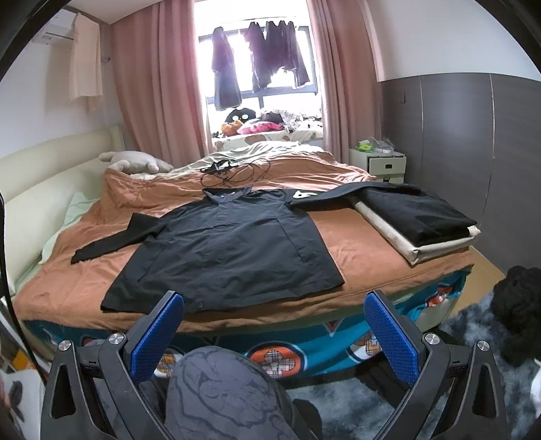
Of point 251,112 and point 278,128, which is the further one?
point 251,112

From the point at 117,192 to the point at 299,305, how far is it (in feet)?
4.034

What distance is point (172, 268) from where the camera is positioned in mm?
494

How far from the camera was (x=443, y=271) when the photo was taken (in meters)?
0.413

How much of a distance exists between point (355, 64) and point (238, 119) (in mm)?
1419

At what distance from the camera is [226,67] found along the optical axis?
1.852 metres

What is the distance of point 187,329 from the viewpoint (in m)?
0.396

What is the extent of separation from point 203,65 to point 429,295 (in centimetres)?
233.0

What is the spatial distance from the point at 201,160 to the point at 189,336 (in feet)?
4.663

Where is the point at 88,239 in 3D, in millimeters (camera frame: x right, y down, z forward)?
(-908, 81, 794)

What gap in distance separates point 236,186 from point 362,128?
4.814 ft

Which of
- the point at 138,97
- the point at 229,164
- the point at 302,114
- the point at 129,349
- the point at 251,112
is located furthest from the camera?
the point at 251,112

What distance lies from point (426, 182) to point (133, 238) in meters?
1.941

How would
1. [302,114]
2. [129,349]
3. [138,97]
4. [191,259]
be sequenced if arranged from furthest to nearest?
1. [302,114]
2. [138,97]
3. [191,259]
4. [129,349]

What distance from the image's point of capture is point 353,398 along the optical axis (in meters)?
0.444

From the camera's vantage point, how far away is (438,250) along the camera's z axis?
1.327ft

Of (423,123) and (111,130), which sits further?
(111,130)

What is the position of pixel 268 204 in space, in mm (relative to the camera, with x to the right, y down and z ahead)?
(-8, -60, 823)

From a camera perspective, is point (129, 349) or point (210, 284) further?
point (210, 284)

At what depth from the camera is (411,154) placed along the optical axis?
1.537 m

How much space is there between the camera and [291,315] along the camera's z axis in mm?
404

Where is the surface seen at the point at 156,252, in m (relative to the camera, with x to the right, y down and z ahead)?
(-0.351, 0.096, 0.599)

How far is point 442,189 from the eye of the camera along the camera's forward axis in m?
1.222
